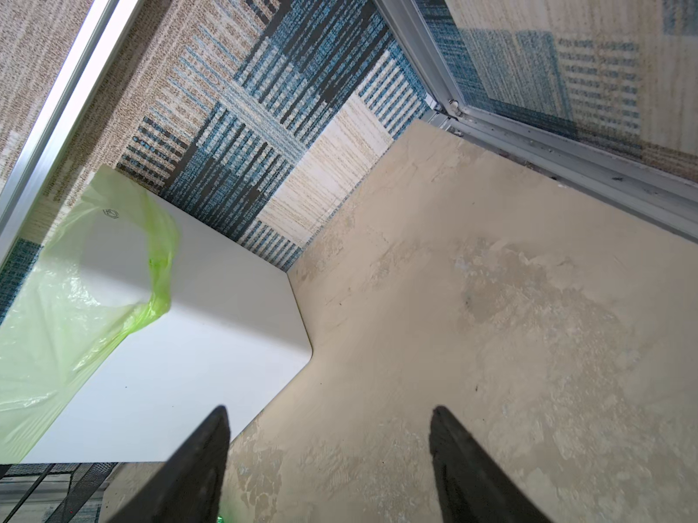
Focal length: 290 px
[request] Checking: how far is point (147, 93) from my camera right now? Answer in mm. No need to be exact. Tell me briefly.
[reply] The z-distance from the camera to point (147, 93) is 360 millimeters.
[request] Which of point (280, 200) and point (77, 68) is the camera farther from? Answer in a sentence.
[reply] In this photo, of point (280, 200) and point (77, 68), the more distant one is point (280, 200).
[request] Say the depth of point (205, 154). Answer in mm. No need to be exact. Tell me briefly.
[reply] From the lens, point (205, 154) is about 428 millimeters away.
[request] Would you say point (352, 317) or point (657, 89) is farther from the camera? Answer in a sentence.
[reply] Of point (352, 317) and point (657, 89), the one farther from the camera is point (352, 317).
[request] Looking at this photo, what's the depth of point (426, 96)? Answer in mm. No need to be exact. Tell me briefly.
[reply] The camera depth at point (426, 96) is 499 millimeters.
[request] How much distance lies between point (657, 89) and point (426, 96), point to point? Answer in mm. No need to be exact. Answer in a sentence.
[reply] A straight line from point (657, 89) to point (426, 96) would be 309 millimeters long.
